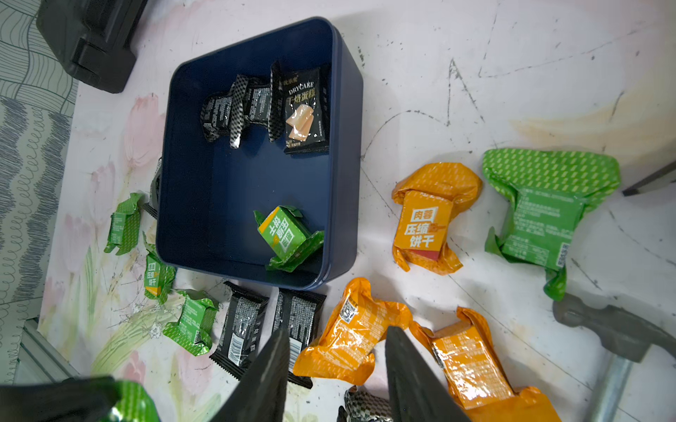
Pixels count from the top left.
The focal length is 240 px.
Q: If one person said the black packet at column 233, row 355 is left of the orange packet at column 336, row 356 and another said the orange packet at column 336, row 356 is left of the black packet at column 233, row 355, which claim would be wrong, the second claim or the first claim?
A: the second claim B: the first claim
A: A
Q: Camera's view: is leftward or rightward the way to push the orange packet at column 336, row 356 so it ends up touching the green packet at column 188, row 331?
A: rightward B: leftward
A: B
Q: If I flick the black packet at column 233, row 355 sideways toward whichever left-or-right border of the image is closest, does it go right or left?
A: right B: left
A: B
Q: Which way, left or right, would I slide the gripper in a photo edit to move it away from the green packet at column 188, row 331?
A: left B: right
A: B
